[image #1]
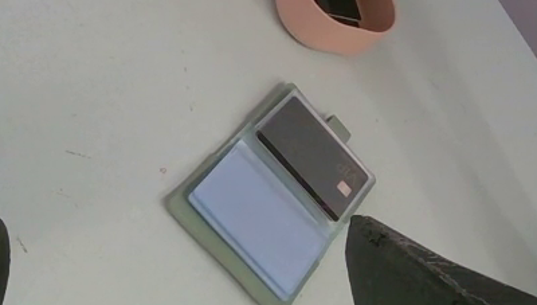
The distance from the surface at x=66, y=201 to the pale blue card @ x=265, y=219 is 5.2 inches.
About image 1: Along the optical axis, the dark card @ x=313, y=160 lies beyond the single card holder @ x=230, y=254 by 2.5 inches.
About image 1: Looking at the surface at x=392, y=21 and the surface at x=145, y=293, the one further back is the surface at x=392, y=21.
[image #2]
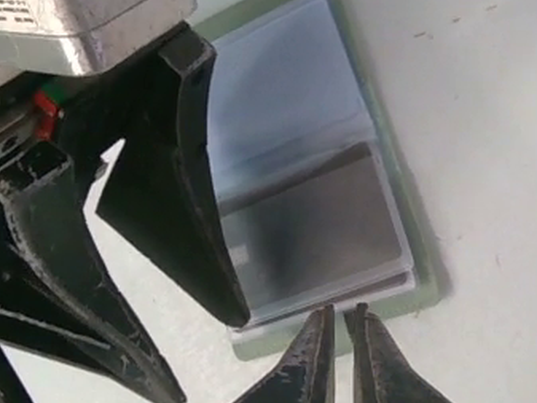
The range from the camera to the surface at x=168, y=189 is 10.3 inches.
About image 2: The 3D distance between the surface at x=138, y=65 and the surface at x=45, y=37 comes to 2.7 inches.
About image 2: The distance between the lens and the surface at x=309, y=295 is 11.9 inches.
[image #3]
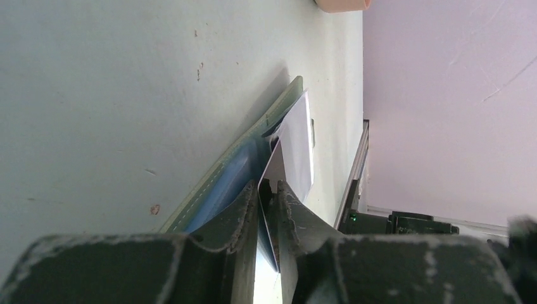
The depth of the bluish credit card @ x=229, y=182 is 5.1 inches.
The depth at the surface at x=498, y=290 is 1.2 inches.
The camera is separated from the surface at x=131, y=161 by 3.4 inches.
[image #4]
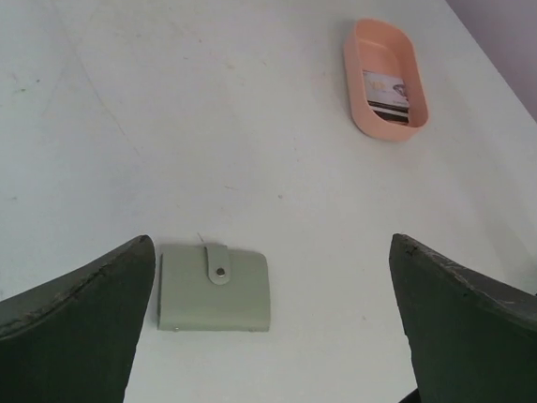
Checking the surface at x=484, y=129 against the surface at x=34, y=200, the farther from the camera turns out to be the surface at x=484, y=129.
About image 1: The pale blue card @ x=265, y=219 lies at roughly 15.4 inches from the camera.
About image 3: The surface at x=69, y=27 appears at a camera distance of 2.7 inches.
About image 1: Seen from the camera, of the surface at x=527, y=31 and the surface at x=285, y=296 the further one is the surface at x=527, y=31.
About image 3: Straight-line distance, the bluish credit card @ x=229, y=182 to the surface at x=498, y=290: 4.3 inches.
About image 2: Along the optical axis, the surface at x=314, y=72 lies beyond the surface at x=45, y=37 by 6.0 inches.
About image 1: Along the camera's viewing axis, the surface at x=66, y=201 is 12.9 inches out.
